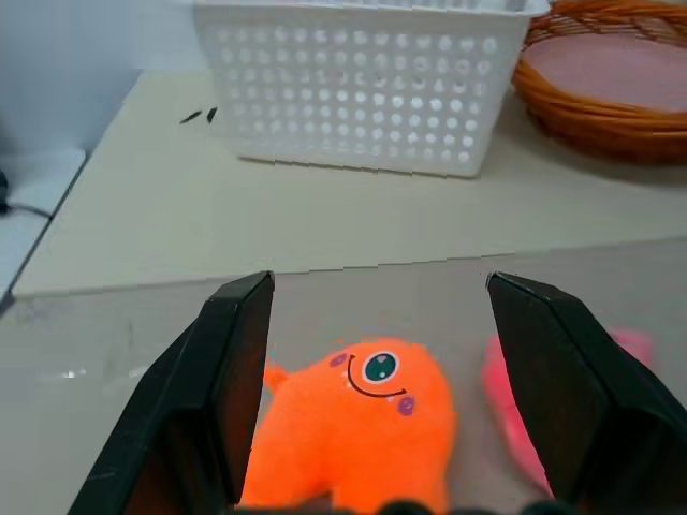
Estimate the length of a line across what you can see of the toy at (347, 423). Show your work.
Actual size: about 8.8 cm
Opposite edges: (264, 420), (455, 429)
Size in pixels = sqrt((455 - 264)^2 + (429 - 420)^2) = 191 px
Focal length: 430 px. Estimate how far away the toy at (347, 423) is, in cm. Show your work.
Distance = focal length * actual size / size in pixels = 430 * 8.8 / 191 = 19.8 cm
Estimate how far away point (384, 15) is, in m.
0.277
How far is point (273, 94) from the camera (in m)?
0.340
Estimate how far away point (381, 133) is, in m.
0.350
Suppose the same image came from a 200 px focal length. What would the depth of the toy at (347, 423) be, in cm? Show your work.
Distance = focal length * actual size / size in pixels = 200 * 8.8 / 191 = 9.2 cm
